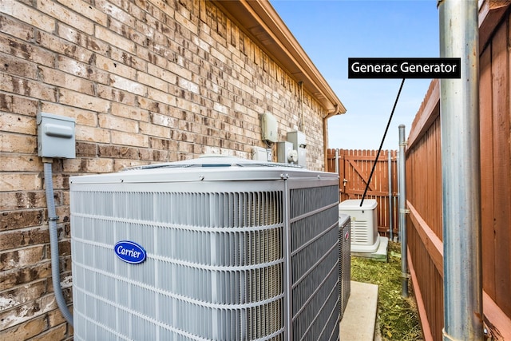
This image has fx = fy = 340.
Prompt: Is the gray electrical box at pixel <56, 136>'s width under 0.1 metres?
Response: no

